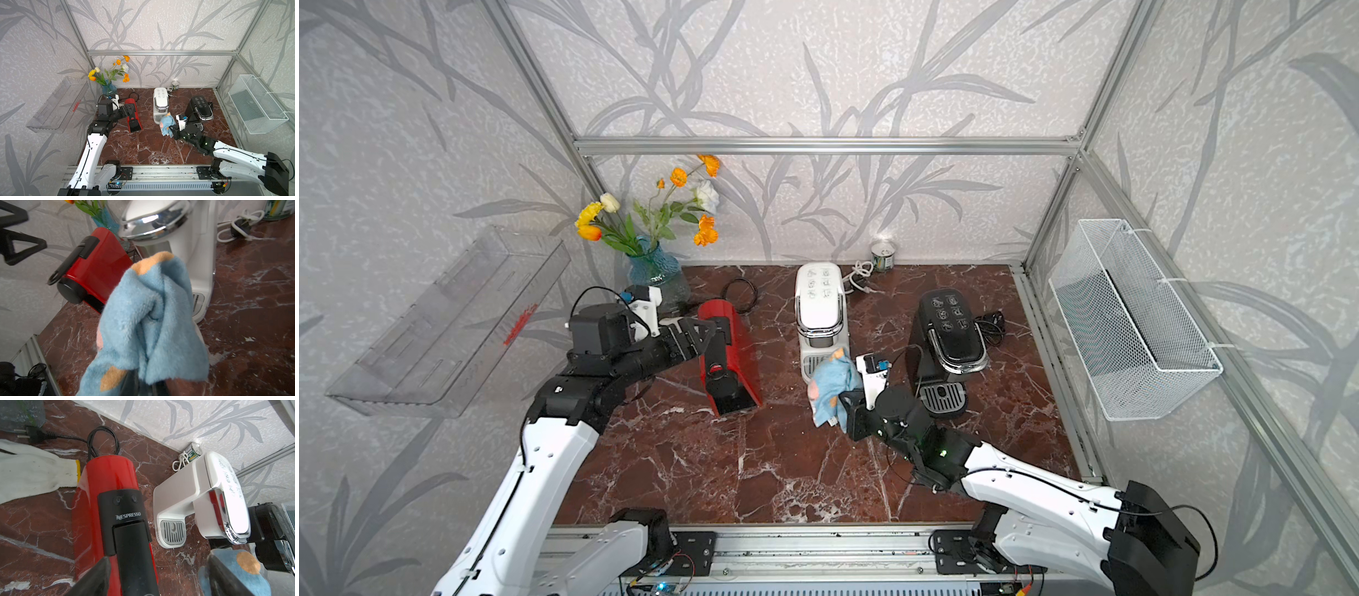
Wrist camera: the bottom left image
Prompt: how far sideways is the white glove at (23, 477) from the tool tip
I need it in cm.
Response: left: 28.5

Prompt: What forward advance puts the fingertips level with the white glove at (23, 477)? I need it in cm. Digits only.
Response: 18.6

